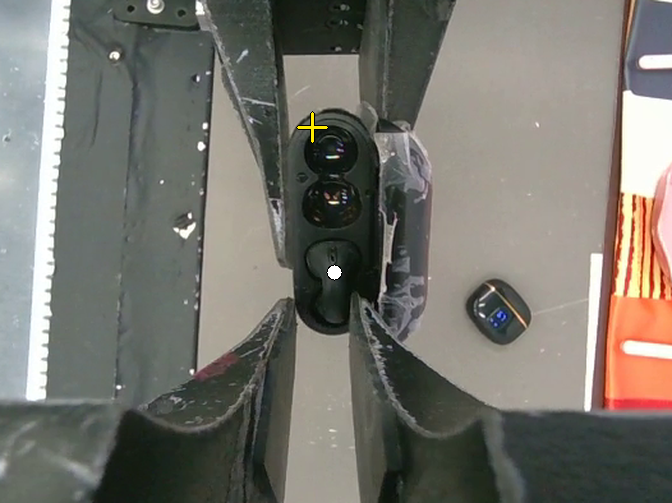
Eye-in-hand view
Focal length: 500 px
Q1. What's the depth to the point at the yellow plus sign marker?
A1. It's roughly 13.5 centimetres from the lens.

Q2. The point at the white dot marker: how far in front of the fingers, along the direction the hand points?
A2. 0.8 centimetres or so.

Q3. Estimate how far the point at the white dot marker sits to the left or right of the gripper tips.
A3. My estimate is 0.3 centimetres to the right.

